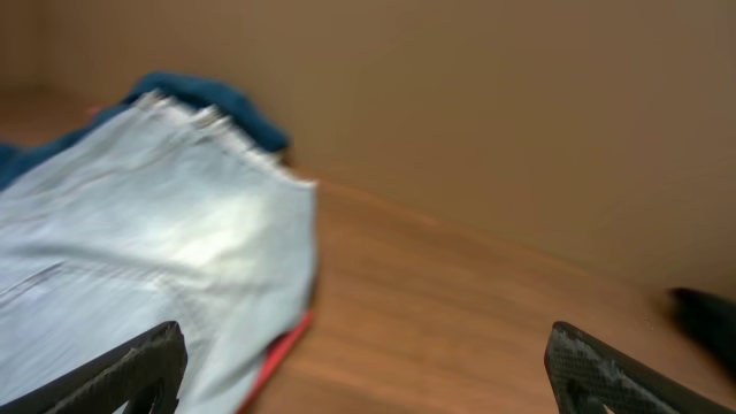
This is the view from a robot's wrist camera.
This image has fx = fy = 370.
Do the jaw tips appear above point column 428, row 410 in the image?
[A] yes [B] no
[A]
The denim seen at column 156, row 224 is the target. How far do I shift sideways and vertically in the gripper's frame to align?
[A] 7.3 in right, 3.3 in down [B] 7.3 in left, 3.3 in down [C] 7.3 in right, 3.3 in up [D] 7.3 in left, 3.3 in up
[B]
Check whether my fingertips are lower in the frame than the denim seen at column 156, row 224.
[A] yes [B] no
[A]
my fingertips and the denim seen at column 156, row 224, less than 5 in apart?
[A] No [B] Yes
[A]
